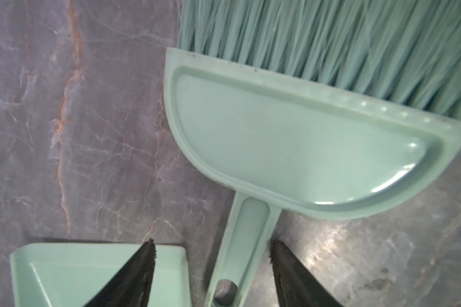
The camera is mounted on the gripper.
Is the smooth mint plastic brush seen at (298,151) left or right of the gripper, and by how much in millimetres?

41 mm right

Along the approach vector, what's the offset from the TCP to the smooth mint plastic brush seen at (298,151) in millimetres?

12 mm

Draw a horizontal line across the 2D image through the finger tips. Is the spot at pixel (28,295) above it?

no

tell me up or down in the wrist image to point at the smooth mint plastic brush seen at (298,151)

up

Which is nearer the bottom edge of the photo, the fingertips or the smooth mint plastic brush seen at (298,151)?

the fingertips

